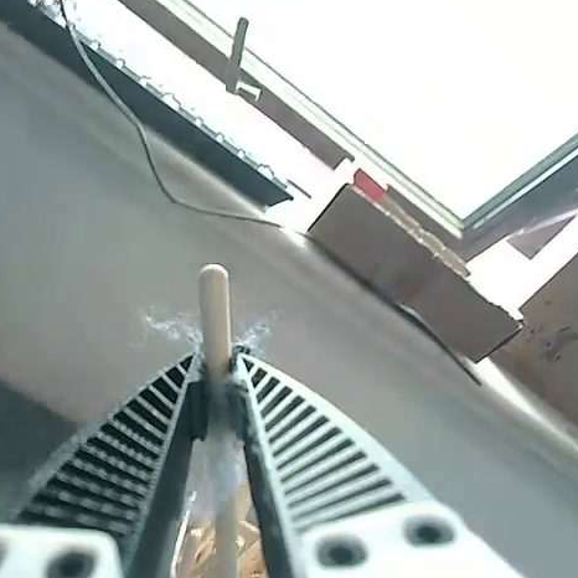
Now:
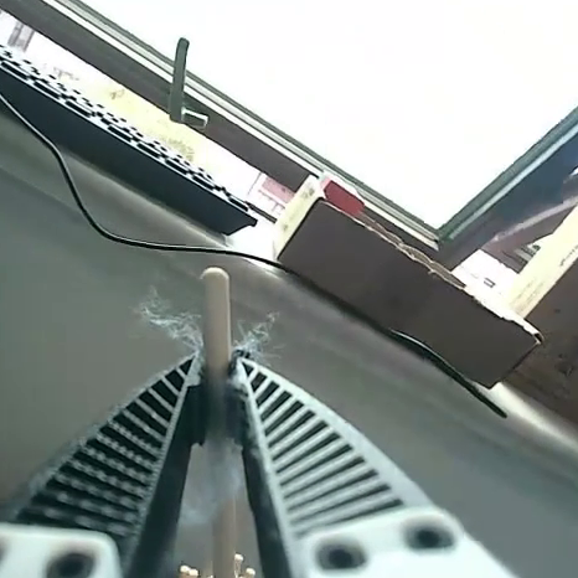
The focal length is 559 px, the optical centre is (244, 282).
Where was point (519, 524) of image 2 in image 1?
[489, 483]
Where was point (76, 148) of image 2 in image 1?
[149, 121]
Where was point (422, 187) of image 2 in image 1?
[453, 178]
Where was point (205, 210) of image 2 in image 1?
[250, 184]
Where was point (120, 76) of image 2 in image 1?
[185, 46]
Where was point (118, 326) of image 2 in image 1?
[167, 274]
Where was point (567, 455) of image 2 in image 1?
[537, 429]
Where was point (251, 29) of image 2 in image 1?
[310, 13]
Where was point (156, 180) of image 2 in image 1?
[212, 155]
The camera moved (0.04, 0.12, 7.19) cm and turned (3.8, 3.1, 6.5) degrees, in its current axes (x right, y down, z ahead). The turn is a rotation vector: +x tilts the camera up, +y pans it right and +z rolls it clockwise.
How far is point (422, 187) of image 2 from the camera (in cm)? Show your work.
Same point in image 1: (453, 178)
Lens distortion: small
Without the rotation = (453, 178) rotated by (-3.8, -3.1, -6.5) degrees = (407, 197)
Parallax in x = 407 - 422 = -15 px
Pixels from centre = 407 - 244 = 163 px
Depth = (focal length * move right - pixels from centre * move ahead) / parallax = (559 * 0.04 - 163 * 7.19) / (-15) = (22.36 - 1171.97) / (-15) = -1149.61 / (-15) = 76.6 cm
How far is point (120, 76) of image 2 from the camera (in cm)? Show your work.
Same point in image 1: (185, 46)
Lens distortion: small
Without the rotation = (185, 46) rotated by (-3.8, -3.1, -6.5) degrees = (132, 96)
Parallax in y = 96 - 76 = 20 px
Pixels from centre = 96 - 282 = -186 px
Depth = (focal length * move down - pixels from centre * move ahead) / parallax = (559 * 0.12 - (-186) * 7.19) / 20 = (67.08 - (-1337.34)) / 20 = 1404.42 / 20 = 70.2 cm
